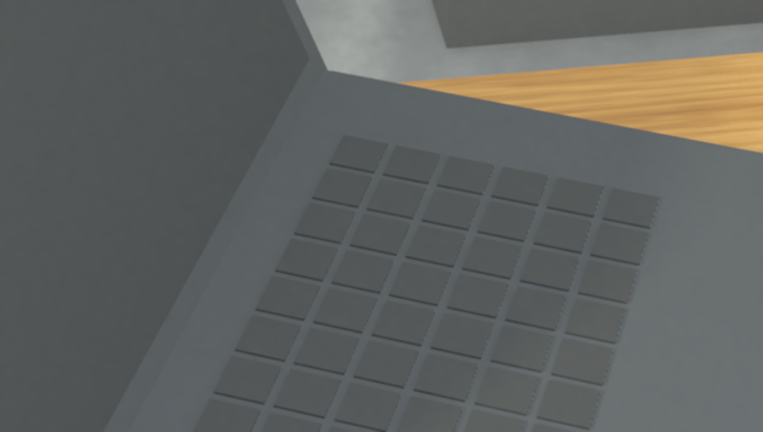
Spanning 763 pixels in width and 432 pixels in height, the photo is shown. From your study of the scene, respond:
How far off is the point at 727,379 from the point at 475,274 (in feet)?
0.29

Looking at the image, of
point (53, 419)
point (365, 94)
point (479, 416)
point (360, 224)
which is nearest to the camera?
point (53, 419)

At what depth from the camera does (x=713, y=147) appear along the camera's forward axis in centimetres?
70.1

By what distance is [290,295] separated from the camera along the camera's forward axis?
0.64 meters

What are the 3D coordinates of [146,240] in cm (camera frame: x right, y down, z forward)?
(-7.1, 0.8, 61.4)

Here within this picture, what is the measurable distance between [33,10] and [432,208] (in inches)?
6.32

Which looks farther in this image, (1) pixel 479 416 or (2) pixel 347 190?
(2) pixel 347 190

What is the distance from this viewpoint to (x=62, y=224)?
577 mm

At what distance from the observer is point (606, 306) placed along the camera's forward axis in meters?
0.64

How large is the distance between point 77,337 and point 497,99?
0.22m

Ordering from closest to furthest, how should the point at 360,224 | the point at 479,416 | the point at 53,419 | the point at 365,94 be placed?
the point at 53,419, the point at 479,416, the point at 360,224, the point at 365,94

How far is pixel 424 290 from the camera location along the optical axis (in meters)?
0.64

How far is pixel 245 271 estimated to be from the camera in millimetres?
649

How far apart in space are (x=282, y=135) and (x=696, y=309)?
15.7cm

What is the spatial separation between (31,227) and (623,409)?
18.3cm

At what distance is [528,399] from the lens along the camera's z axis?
606 mm

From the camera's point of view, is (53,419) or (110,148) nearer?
(53,419)

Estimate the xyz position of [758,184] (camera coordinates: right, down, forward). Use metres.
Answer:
(0.128, -0.011, 0.686)

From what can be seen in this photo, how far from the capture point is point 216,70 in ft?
2.18

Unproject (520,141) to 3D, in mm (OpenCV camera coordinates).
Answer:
(48, -26, 702)

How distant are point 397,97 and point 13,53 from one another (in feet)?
0.62

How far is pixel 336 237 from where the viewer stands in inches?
26.02
